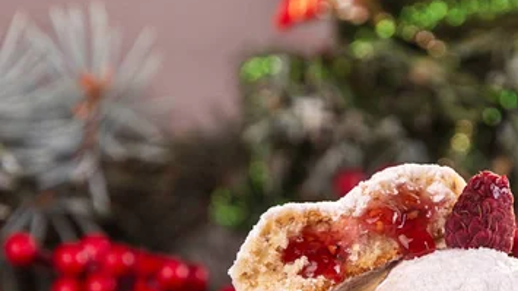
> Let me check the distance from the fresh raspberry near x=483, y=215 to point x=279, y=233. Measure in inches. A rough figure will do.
About 2in.
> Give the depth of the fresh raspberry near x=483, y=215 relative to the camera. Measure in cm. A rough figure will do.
Maybe 42cm.
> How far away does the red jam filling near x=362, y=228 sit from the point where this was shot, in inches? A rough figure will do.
I'd estimate 17in.
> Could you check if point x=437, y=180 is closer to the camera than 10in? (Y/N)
N
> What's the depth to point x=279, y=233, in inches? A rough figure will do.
It's roughly 16in from the lens.
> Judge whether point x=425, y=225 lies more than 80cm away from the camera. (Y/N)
N
